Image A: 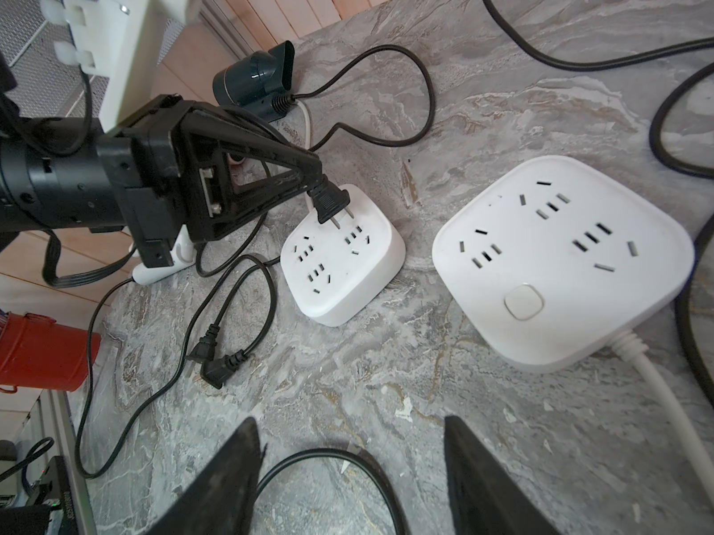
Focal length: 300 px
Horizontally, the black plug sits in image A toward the left.
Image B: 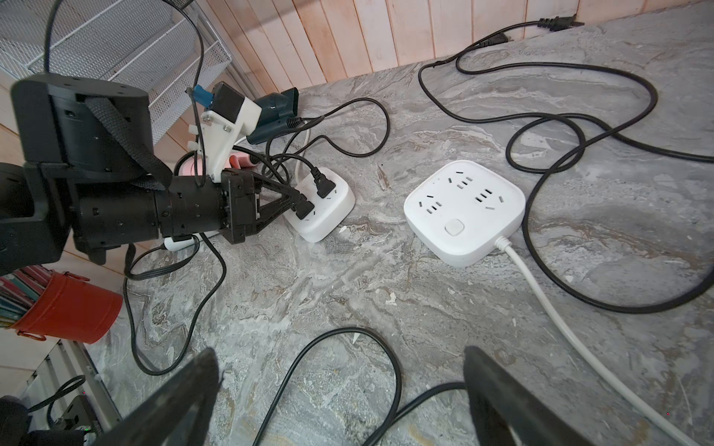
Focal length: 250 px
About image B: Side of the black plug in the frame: right.
